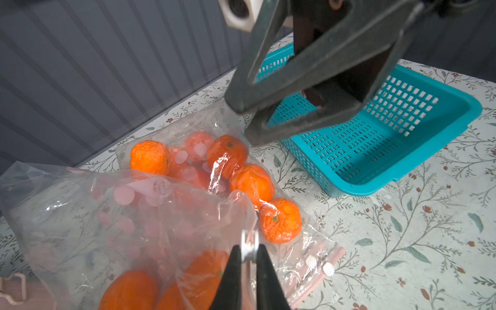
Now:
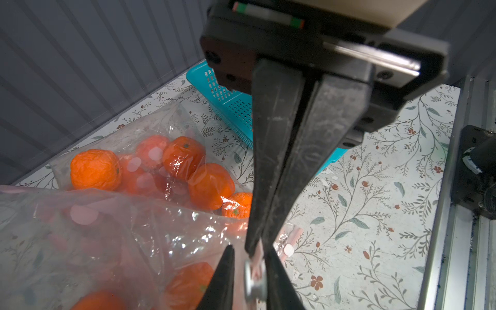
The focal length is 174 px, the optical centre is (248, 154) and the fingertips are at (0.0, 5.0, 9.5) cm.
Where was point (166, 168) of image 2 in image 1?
[210, 164]
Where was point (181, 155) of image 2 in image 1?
[225, 154]
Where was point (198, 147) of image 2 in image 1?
[241, 147]
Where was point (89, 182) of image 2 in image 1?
[144, 170]
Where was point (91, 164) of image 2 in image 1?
[147, 154]
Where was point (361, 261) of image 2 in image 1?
[418, 300]
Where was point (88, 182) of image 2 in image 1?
[144, 170]
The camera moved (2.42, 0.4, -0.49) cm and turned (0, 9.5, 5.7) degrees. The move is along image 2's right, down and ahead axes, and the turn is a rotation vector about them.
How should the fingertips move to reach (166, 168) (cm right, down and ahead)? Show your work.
Match in image 1: (210, 164)
Lens distortion: small
Without the rotation = (210, 164) rotated by (0, -9.5, -5.7) degrees = (180, 170)
Parallax in x = 180 - 166 = 14 px
Pixels from centre = 180 - 248 = -68 px
Depth = (focal length * move right - pixels from centre * move ahead) / parallax = (174 * 2.42 - (-68) * (-0.49)) / 14 = (421.08 - 33.32) / 14 = 387.76 / 14 = 27.7 cm
Right of the camera: about -13.0 cm
Down from the camera: about 2.0 cm
Offset = (right, down, depth) - fingertips = (-13.0, 2.0, 27.7) - (0.0, 5.0, 9.5) = (-13.0, -3.0, 18.2) cm
Between the fingers? no
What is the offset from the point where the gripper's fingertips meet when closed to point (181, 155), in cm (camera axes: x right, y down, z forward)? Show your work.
Match in image 1: (225, 154)
Lens distortion: small
Without the rotation = (225, 154) rotated by (0, -9.5, -5.7) degrees = (195, 158)
Parallax in x = 195 - 181 = 14 px
Pixels from centre = 195 - 248 = -53 px
Depth = (focal length * move right - pixels from centre * move ahead) / parallax = (174 * 2.42 - (-53) * (-0.49)) / 14 = (421.08 - 25.97) / 14 = 395.11 / 14 = 28.2 cm
Right of the camera: about -10.7 cm
Down from the camera: about 0.2 cm
Offset = (right, down, depth) - fingertips = (-10.7, 0.2, 28.2) - (0.0, 5.0, 9.5) = (-10.7, -4.8, 18.7) cm
Between the fingers? no
